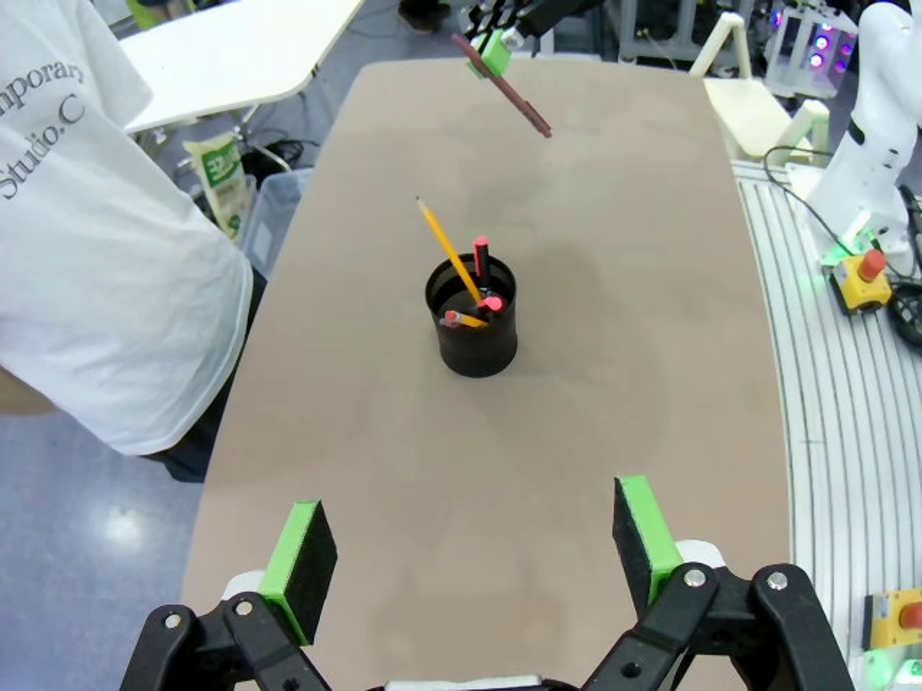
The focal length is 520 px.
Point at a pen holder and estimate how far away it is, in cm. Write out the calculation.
Location: (481, 351)
Edge pixels: (433, 318), (514, 316)
Size in pixels = sqrt((514 - 433)^2 + (318 - 316)^2) = 81 px
Physical size ≈ 7.2 cm
Distance from the camera = focal length * physical size / size in pixels = 520 * 7.2 / 81 = 46.2 cm
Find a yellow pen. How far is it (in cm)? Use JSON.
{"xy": [468, 284], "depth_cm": 45.1}
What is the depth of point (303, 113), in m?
2.310
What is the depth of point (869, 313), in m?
0.661
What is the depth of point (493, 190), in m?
0.654
